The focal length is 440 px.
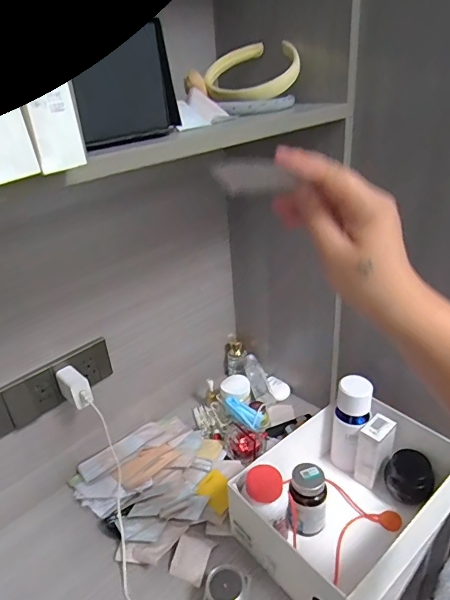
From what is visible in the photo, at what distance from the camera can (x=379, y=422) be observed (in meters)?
0.682

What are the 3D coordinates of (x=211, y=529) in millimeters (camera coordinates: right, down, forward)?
(-21, 346, 657)

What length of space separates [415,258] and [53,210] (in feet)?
2.179

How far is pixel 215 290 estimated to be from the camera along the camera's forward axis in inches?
36.68

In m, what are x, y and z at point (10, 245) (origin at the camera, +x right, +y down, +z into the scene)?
(-0.371, -0.094, 0.756)

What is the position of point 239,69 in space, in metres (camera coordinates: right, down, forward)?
(0.022, -0.353, 0.668)

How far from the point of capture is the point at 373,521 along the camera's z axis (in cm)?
65.2

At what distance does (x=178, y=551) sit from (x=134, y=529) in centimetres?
7.5

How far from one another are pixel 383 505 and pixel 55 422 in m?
0.554

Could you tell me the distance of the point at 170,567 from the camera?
61.7 centimetres

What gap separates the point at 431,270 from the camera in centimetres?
79.7

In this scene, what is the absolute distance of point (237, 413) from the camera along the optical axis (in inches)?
32.14

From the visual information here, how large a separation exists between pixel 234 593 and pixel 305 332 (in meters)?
0.445

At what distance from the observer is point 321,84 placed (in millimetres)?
613

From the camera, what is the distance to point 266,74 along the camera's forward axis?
65.9 centimetres

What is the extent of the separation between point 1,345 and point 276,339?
0.510 m

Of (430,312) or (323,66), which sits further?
(323,66)

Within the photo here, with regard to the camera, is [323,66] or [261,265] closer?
[323,66]

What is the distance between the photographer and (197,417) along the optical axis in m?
0.882

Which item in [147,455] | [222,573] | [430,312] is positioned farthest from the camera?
[147,455]

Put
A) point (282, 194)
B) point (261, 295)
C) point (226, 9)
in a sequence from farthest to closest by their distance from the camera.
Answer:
1. point (261, 295)
2. point (226, 9)
3. point (282, 194)

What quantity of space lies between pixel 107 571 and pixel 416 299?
57.8cm

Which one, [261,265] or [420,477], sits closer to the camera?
[420,477]
